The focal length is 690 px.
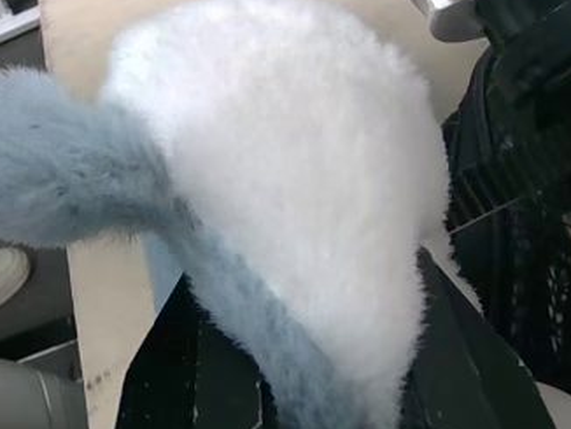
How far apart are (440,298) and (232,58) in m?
0.034

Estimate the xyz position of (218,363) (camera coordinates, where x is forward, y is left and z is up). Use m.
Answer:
(0.065, 0.006, -0.014)

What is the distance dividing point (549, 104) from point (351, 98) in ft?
0.176

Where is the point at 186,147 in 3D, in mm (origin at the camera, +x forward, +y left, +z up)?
(65, 9, 6)

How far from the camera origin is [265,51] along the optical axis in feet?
0.235

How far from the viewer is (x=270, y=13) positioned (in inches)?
2.96

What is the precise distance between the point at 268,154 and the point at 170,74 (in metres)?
0.014

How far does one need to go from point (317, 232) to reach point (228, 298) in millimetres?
10

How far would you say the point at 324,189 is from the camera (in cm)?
6.7

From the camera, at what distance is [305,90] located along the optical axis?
0.230ft

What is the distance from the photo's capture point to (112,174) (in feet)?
0.205

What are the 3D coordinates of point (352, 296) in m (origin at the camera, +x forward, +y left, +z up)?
(0.065, -0.006, -0.007)

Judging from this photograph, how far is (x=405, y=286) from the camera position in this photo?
6.8 cm

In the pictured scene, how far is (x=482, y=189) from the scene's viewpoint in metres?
0.129

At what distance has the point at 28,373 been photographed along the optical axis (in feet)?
1.195

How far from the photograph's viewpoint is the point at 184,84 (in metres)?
0.069
